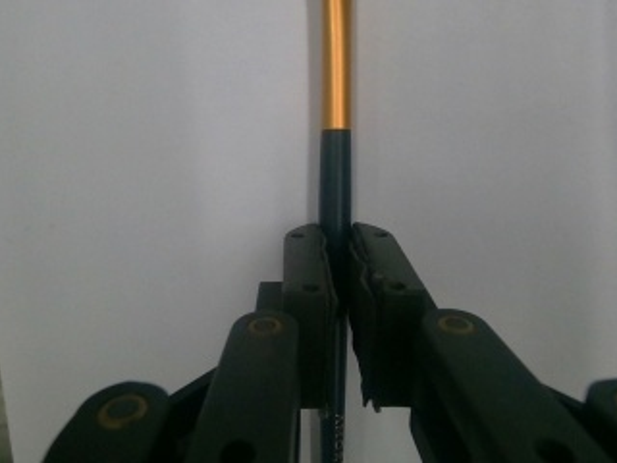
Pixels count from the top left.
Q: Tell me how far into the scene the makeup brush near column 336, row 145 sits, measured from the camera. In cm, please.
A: 10.1
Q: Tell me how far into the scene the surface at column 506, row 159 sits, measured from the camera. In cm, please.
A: 11.0
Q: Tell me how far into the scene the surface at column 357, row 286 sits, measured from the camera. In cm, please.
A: 8.0
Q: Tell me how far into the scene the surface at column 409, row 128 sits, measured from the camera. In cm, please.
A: 10.9
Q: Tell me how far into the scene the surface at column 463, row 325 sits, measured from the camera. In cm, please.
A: 6.7
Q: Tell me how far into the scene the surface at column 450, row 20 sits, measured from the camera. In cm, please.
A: 10.7
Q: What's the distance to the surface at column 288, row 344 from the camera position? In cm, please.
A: 6.2
